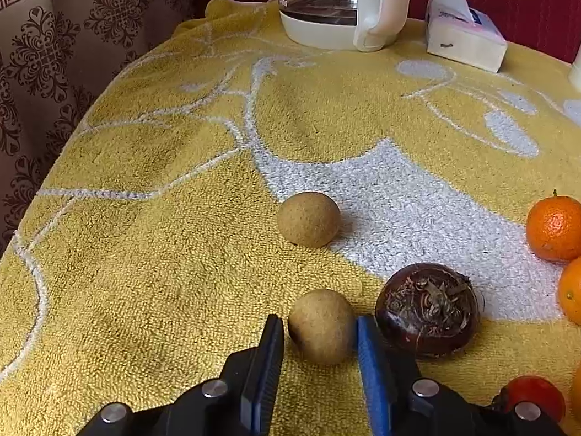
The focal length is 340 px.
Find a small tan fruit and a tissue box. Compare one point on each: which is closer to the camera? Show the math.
Small tan fruit: pixel (321, 322), depth ~ 11.7 cm
Tissue box: pixel (462, 33), depth ~ 30.5 cm
Depths: 11.7 < 30.5
Closer to the camera: small tan fruit
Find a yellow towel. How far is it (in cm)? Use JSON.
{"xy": [146, 262], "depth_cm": 14.6}
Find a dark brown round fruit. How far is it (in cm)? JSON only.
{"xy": [425, 307], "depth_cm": 11.9}
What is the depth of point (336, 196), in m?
0.182
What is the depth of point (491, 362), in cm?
12.4
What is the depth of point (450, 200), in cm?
18.5
